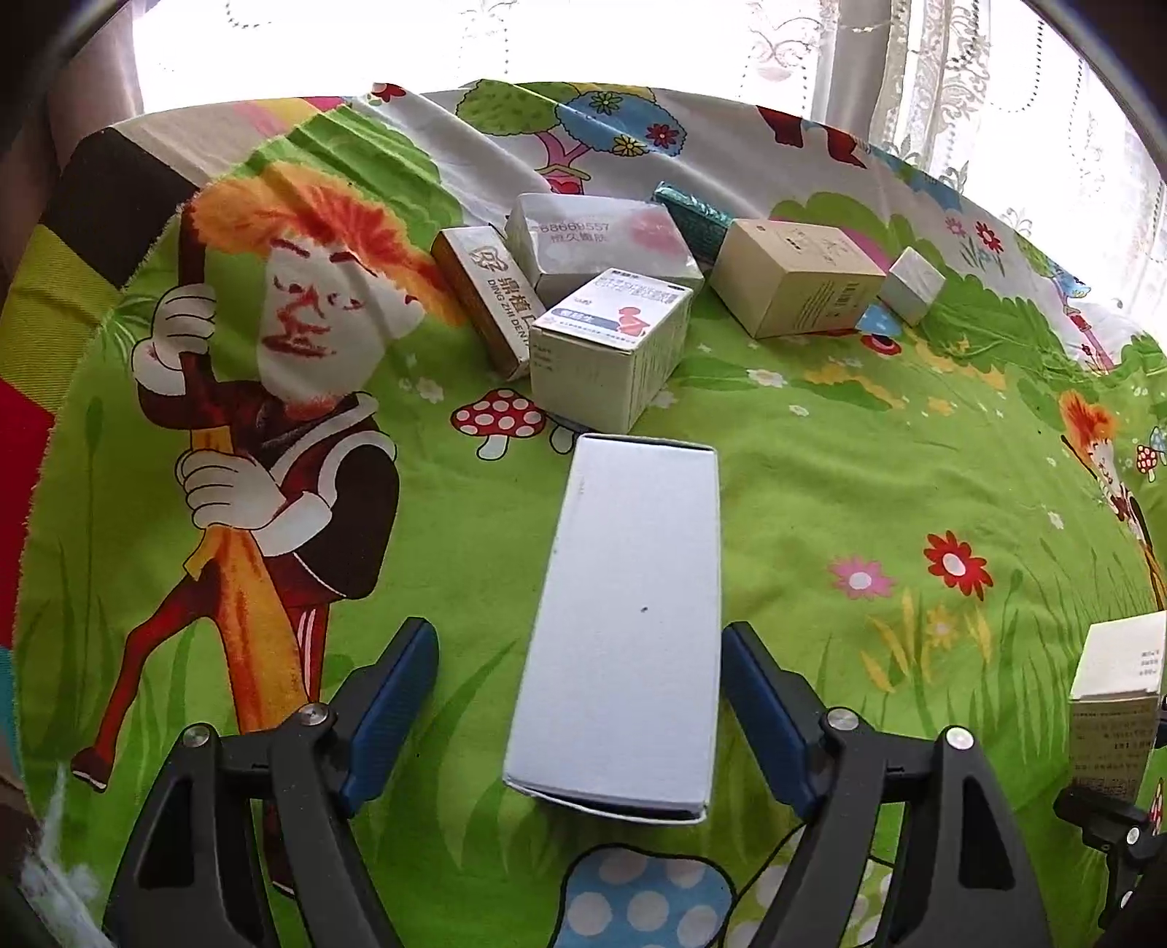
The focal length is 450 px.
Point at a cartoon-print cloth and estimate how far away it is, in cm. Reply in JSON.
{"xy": [941, 498], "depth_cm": 15.4}
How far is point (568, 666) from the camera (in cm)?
7.6
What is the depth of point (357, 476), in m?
0.144
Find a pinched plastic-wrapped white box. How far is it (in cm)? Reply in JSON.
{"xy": [565, 238], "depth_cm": 18.9}
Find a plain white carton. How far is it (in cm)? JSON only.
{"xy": [613, 728], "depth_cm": 6.9}
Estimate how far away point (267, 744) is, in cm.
6.3
